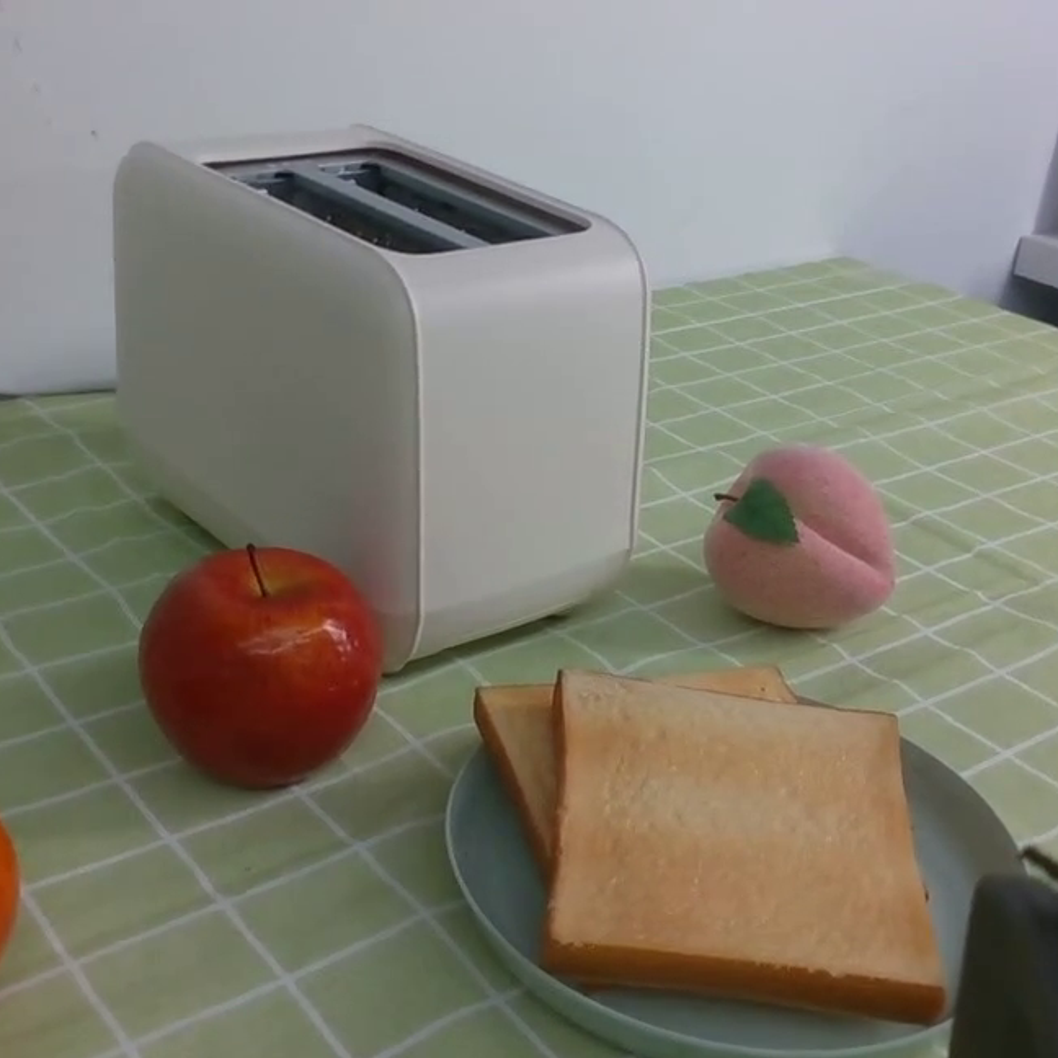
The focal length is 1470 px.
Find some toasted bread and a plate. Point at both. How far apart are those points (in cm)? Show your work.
Toasted bread: at (737, 879), depth ≈ 42.4 cm
Plate: at (729, 1039), depth ≈ 40.7 cm
Gap across the image ≈ 4.1 cm
Depth gap = 42.4 − 40.7 = 1.7 cm
Distance = √(gap across the image² + depth gap²) = √(4.1² + 1.7²) = 4.4 cm
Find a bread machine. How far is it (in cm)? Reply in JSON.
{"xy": [381, 307], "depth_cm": 48.9}
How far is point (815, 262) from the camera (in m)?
1.165
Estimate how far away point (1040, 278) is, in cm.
128.9
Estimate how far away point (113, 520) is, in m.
0.670
